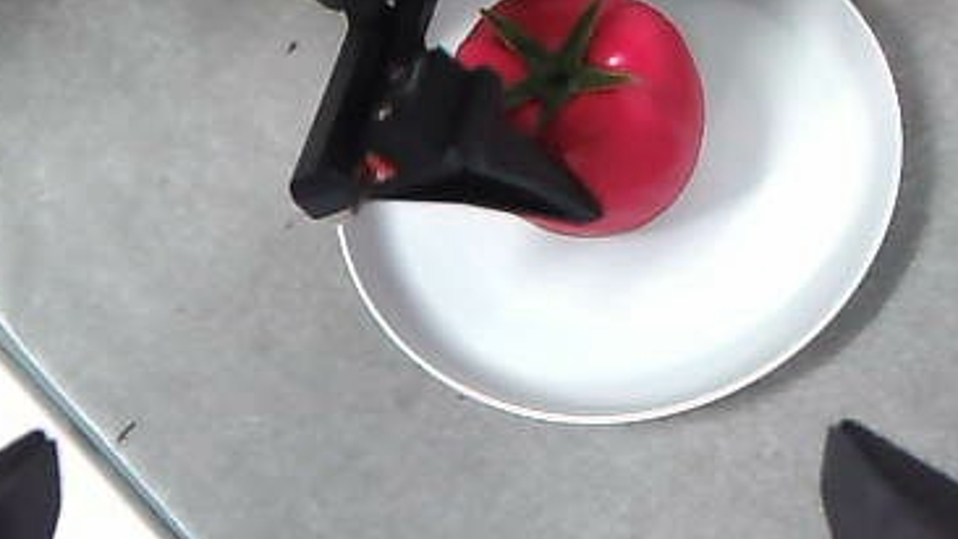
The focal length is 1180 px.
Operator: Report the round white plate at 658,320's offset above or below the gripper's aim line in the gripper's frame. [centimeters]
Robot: Shift 10.3cm down.
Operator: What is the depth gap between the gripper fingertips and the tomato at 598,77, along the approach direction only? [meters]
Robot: Estimated 0.222m.
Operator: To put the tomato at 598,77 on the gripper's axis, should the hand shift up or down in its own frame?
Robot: Go down.
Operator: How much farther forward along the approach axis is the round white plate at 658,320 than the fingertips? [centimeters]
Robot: The round white plate at 658,320: 22.5cm.
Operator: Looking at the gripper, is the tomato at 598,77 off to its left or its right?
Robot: Right, I think.
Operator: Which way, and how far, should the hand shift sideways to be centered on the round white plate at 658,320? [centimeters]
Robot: Maybe 6.7cm to the right.
